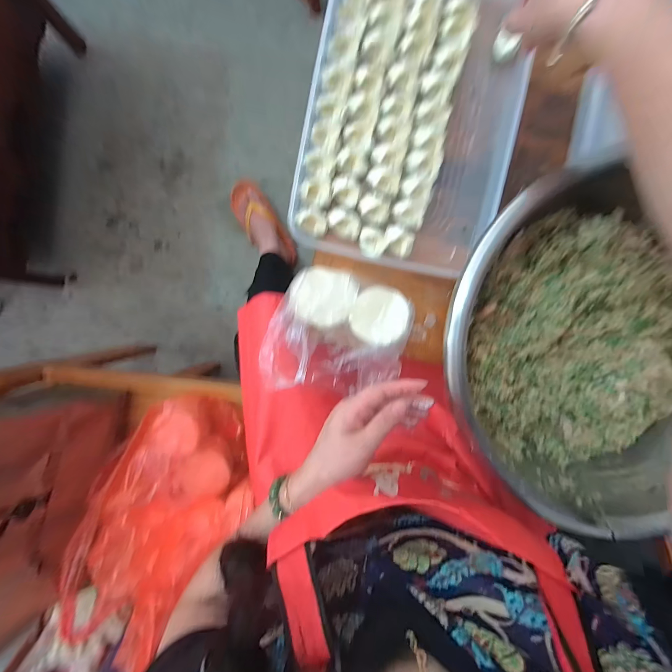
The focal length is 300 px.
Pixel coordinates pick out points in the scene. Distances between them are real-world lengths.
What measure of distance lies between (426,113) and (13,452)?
2.253ft

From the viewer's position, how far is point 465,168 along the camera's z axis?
0.402m

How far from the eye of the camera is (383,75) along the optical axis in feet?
1.209

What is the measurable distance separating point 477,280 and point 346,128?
0.259 m

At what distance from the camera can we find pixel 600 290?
34.4 centimetres

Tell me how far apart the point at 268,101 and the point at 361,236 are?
0.810 meters

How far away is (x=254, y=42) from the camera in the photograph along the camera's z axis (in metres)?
0.883

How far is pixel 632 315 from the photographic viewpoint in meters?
0.356

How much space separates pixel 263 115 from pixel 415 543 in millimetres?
1106

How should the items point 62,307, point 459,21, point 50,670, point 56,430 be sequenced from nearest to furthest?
point 459,21 → point 56,430 → point 50,670 → point 62,307

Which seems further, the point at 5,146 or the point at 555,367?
the point at 5,146

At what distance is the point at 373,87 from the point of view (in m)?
0.370

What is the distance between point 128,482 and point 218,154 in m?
0.897

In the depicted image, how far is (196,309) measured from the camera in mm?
890

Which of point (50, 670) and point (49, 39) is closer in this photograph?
point (50, 670)

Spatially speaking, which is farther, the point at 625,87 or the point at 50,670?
the point at 50,670

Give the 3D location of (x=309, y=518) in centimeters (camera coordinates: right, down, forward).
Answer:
(-2.1, 14.1, 23.2)

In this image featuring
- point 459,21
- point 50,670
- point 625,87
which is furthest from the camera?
point 50,670

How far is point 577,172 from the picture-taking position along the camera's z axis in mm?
317

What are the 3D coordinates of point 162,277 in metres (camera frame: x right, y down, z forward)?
(-0.545, -0.183, 0.941)

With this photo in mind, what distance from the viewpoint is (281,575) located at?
200 mm

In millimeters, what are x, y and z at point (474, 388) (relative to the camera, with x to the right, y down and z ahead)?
(160, 60, 345)

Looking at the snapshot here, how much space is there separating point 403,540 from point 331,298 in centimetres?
25.4
